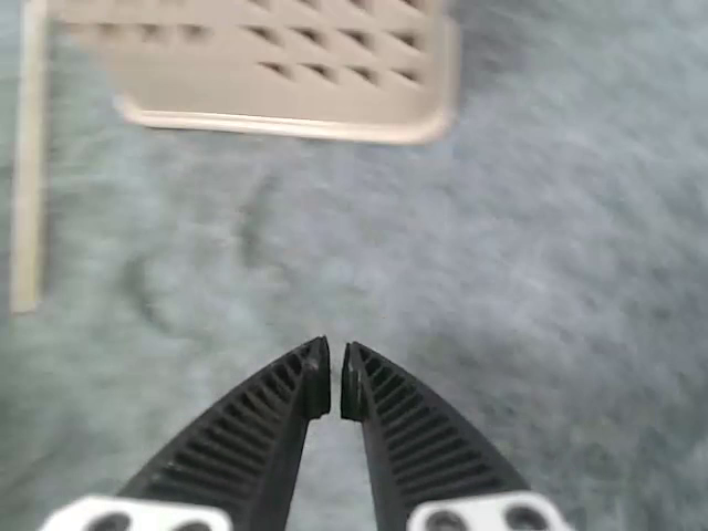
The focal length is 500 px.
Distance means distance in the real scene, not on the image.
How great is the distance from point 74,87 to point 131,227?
0.081 m

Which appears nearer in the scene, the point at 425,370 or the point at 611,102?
the point at 425,370

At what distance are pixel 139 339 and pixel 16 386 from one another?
0.048 meters

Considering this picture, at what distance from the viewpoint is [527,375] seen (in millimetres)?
167

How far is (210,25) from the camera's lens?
162 mm

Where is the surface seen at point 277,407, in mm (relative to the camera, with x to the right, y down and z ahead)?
(-18, 29, 104)

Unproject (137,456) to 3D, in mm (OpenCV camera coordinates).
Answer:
(-77, 64, 169)

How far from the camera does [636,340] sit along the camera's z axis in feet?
0.549

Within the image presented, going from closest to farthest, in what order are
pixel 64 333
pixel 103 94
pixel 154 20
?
pixel 154 20 → pixel 64 333 → pixel 103 94

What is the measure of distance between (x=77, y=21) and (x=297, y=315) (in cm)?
12.5

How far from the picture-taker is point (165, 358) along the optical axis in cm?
17.9

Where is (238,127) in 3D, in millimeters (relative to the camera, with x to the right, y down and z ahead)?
(-53, -58, 207)

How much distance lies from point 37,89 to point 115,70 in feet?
0.189

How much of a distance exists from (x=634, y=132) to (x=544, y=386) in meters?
0.104

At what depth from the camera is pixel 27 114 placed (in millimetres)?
217

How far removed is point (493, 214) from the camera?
18.7 cm

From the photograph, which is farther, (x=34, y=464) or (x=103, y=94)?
(x=103, y=94)

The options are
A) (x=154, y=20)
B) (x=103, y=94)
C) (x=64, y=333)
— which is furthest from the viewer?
(x=103, y=94)

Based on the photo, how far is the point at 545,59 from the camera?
20.7 cm

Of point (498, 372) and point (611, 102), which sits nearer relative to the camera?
point (498, 372)

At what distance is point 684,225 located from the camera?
178 mm

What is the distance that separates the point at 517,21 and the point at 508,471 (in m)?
0.195

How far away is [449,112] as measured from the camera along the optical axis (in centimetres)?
20.0
